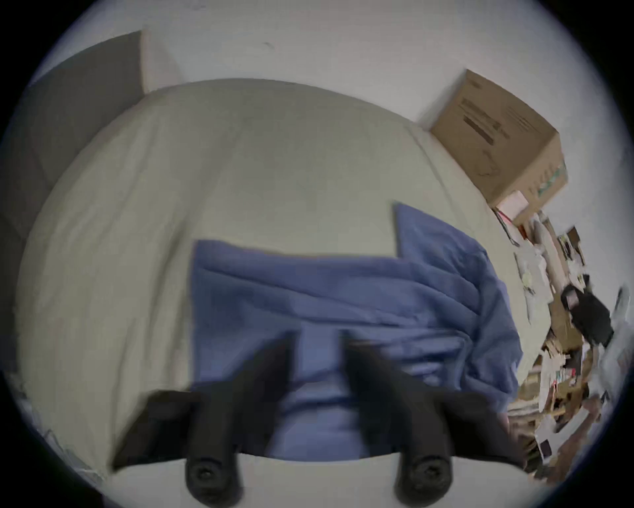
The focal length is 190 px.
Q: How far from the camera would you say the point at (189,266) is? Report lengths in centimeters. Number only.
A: 15.7
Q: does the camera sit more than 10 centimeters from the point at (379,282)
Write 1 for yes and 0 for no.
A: 1
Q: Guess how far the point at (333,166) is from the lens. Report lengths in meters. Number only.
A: 0.292
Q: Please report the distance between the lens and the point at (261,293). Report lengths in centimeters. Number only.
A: 16.2
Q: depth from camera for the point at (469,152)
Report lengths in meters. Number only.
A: 0.606
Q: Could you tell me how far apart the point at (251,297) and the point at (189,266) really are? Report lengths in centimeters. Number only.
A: 7.2
